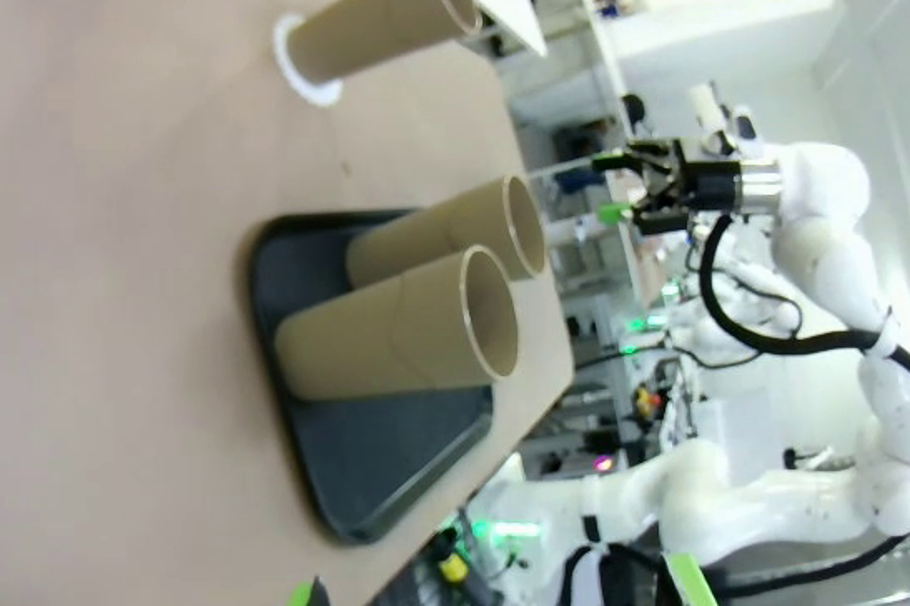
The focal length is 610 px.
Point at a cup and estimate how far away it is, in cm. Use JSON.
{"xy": [436, 325], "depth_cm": 34.6}
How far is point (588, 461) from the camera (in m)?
2.81
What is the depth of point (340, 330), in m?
0.38
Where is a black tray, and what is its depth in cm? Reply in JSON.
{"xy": [370, 453], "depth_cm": 50.0}
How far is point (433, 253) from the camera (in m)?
0.47
